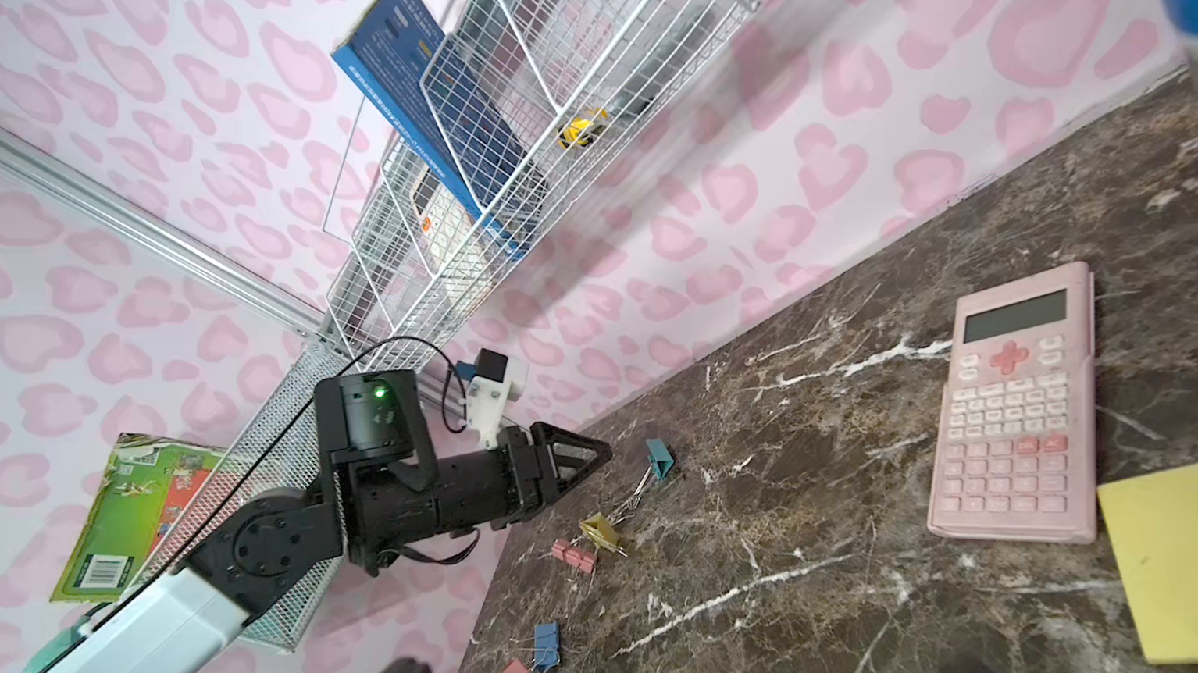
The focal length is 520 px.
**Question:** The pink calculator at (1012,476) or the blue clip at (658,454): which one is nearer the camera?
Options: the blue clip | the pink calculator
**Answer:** the pink calculator

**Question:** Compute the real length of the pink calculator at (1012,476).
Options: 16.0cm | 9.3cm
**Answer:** 16.0cm

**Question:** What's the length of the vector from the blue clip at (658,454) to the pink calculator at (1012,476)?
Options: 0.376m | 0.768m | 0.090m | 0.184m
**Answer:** 0.376m

